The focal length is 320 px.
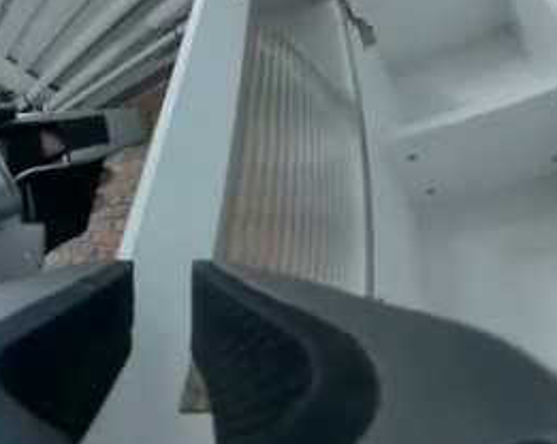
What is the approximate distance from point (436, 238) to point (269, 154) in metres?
0.451

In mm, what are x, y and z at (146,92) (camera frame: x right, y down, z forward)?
(-696, -677, 1552)

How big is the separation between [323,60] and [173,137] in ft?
0.814

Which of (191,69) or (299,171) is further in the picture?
(299,171)

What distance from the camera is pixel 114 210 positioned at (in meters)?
1.281

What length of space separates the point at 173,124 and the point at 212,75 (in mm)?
51

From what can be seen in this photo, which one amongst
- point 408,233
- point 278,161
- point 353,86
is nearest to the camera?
point 278,161

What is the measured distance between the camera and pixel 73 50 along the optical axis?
135.4 cm

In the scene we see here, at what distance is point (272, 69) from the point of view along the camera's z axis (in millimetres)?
240

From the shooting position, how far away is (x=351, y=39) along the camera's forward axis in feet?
1.467

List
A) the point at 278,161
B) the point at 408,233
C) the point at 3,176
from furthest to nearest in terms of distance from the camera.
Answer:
the point at 408,233 → the point at 278,161 → the point at 3,176

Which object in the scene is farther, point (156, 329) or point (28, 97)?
point (28, 97)

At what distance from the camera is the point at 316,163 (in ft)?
0.909

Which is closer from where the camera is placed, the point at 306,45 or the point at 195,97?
the point at 195,97

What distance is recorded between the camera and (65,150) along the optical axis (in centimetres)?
15.3

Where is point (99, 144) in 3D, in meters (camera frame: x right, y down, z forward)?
(-0.103, -0.041, 0.167)

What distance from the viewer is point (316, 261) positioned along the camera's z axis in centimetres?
25.1

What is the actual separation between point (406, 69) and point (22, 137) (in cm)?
73.4

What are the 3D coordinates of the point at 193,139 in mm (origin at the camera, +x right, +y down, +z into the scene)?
(-43, -41, 161)

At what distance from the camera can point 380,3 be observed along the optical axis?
0.522m

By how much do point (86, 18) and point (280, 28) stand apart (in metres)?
2.061

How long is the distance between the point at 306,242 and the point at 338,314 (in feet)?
0.535

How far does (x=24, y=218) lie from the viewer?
0.488ft
